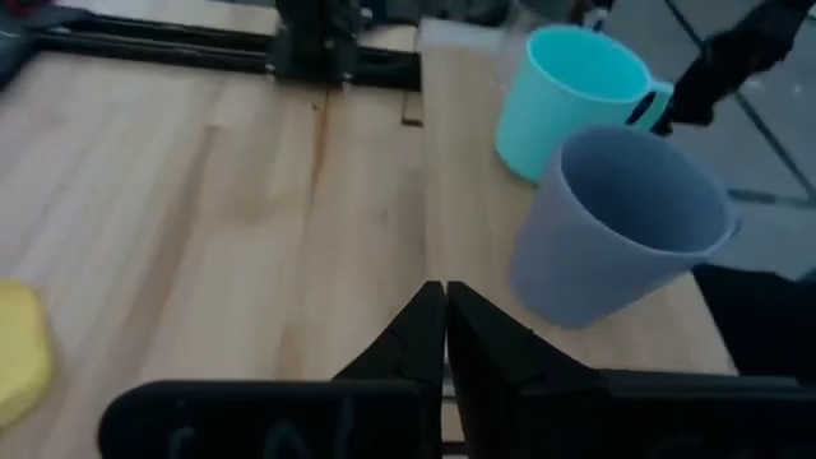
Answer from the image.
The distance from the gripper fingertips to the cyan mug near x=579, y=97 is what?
~20.1 centimeters
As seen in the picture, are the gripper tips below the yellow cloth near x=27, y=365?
no
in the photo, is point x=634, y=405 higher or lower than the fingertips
lower
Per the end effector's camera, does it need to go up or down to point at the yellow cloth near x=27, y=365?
down
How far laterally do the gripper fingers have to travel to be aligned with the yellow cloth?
30.9 centimeters to the left
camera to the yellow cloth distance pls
~31.8 centimeters
